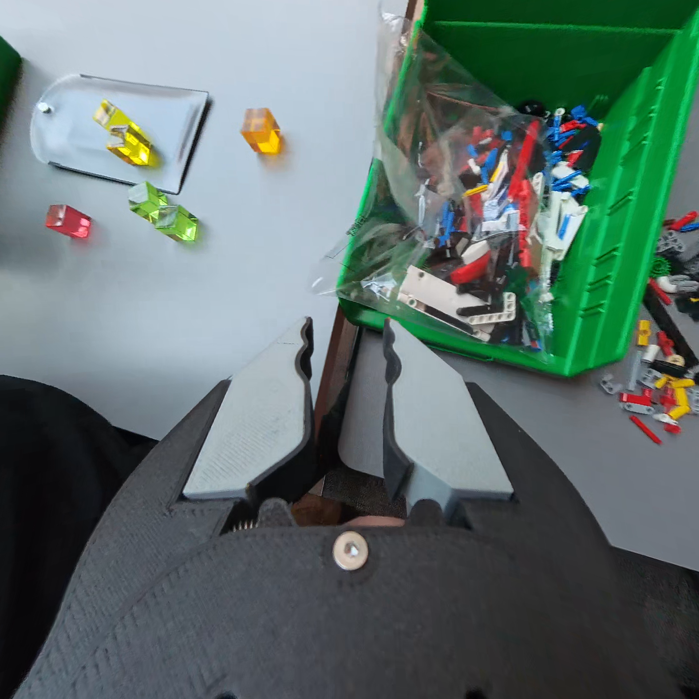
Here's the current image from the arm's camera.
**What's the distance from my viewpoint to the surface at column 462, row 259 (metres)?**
0.255m

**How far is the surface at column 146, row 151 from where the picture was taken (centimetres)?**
31.3cm

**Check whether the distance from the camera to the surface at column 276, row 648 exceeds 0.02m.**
yes

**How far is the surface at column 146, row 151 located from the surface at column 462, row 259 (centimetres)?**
34.6cm

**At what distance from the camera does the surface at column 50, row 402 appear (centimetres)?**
28.2cm

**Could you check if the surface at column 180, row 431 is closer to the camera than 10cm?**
yes

